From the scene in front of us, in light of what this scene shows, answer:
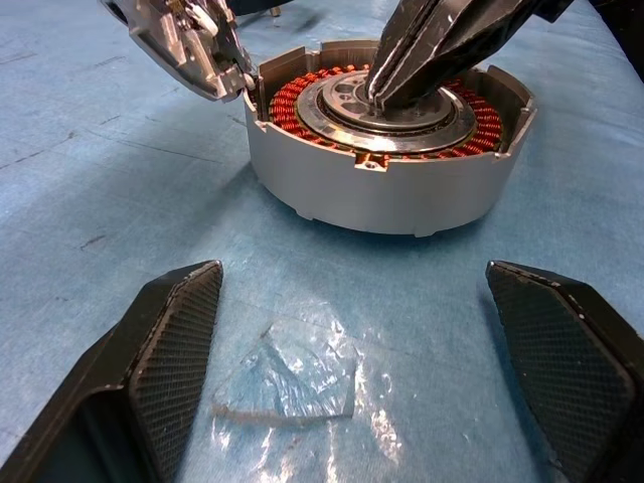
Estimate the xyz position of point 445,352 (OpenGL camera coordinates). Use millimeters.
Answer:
(30, -27, -98)

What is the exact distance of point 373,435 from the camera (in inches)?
3.29

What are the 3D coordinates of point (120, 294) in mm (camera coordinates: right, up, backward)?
(-54, -13, -105)

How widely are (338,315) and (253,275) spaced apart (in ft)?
0.089

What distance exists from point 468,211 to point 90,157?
0.449ft

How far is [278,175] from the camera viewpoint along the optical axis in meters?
0.115

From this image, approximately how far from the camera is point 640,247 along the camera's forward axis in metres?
0.129

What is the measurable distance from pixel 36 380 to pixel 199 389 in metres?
0.037

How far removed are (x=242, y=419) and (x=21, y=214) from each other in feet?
0.328

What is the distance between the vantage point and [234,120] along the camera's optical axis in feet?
0.572

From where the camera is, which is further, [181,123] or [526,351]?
[181,123]

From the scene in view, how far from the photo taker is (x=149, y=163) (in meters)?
0.148

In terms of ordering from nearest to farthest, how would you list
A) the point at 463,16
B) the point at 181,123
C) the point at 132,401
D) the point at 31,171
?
the point at 132,401, the point at 463,16, the point at 31,171, the point at 181,123

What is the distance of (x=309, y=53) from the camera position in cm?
15.5

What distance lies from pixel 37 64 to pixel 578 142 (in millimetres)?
272

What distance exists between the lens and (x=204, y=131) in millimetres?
167

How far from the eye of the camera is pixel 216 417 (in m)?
0.084

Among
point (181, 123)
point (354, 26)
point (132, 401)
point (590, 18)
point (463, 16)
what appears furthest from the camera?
point (590, 18)

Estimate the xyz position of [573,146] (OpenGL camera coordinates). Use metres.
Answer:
(0.112, 0.044, -0.175)

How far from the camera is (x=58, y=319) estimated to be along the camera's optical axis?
0.099 metres

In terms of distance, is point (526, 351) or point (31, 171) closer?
point (526, 351)

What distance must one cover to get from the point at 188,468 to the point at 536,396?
0.070 metres
